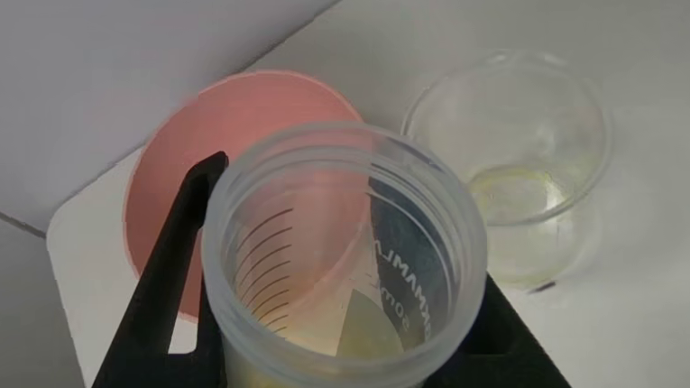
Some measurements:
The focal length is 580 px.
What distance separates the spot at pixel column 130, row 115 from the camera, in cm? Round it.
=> 41 centimeters
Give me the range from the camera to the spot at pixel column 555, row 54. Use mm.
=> 376 millimeters
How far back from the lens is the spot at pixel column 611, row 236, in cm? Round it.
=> 33 centimeters
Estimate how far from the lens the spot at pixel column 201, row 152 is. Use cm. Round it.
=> 37 centimeters
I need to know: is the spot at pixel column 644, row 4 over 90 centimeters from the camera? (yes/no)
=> No
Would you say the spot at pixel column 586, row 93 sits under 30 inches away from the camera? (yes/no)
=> Yes
